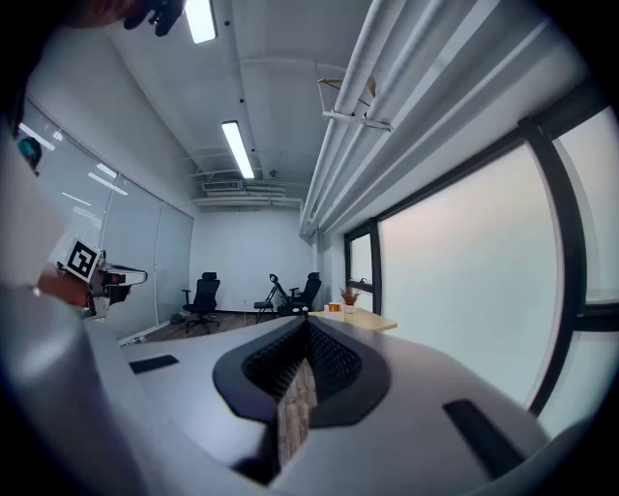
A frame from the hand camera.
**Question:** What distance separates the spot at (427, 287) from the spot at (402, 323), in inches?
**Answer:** 20.2 in.

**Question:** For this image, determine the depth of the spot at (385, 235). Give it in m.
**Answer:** 1.632 m.

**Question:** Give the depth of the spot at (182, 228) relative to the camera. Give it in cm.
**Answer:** 276.3 cm.

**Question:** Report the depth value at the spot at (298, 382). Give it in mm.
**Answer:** 1193 mm.

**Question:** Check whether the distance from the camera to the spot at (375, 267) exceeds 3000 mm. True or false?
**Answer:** False.

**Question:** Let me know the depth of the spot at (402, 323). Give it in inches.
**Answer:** 50.0 in.

